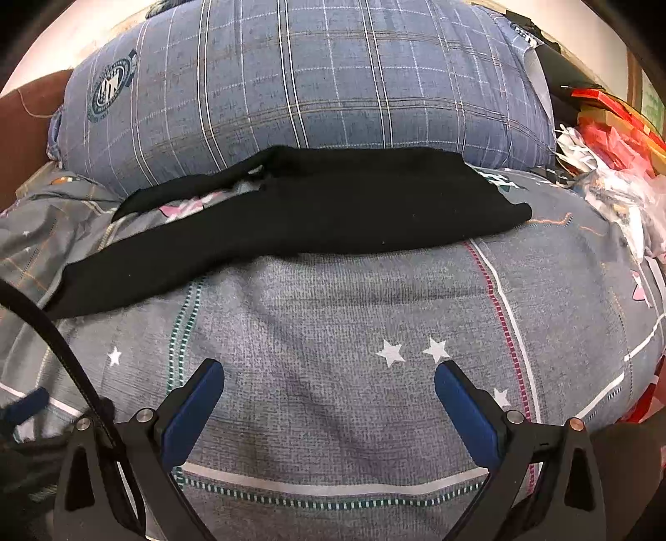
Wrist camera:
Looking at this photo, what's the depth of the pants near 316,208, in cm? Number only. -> 22.5
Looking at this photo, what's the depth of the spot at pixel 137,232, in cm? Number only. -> 26.2
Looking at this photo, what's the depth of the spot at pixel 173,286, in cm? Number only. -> 18.5
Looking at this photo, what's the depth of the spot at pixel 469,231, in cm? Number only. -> 21.3
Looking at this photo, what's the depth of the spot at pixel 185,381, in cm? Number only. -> 14.1
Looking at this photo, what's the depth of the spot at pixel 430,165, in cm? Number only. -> 29.0
